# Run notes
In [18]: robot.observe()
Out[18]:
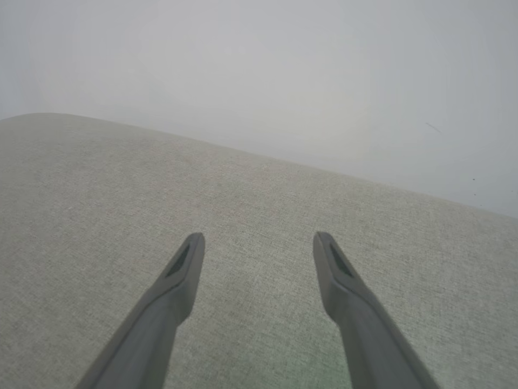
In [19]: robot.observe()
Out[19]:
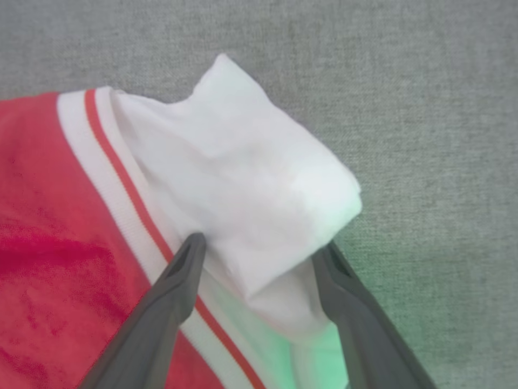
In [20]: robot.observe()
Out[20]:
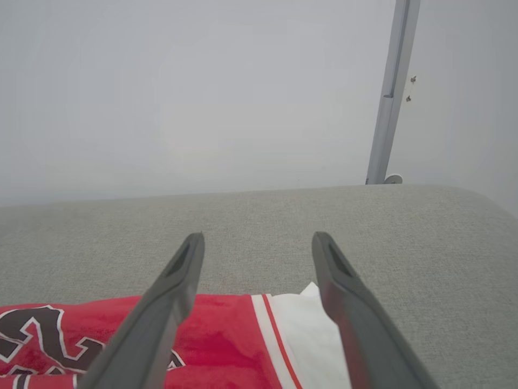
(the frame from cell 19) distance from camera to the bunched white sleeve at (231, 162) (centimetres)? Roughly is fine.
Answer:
9
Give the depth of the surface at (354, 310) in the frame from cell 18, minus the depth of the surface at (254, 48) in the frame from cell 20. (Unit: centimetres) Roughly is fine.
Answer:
-42
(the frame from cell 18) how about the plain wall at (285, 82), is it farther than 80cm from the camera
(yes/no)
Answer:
no
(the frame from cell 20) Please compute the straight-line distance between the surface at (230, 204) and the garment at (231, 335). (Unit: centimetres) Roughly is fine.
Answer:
22
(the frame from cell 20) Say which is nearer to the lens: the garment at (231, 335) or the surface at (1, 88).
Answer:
garment at (231, 335)
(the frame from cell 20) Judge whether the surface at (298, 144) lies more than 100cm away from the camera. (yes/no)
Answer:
no
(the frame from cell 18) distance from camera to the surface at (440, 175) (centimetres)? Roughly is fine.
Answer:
42
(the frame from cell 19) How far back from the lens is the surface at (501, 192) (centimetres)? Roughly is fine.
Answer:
10
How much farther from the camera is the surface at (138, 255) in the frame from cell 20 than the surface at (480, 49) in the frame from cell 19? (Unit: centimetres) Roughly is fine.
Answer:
22
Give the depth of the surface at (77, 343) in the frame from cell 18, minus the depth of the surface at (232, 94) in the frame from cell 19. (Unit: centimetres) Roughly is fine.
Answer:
6
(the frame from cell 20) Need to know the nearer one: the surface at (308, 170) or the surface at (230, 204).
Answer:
surface at (230, 204)
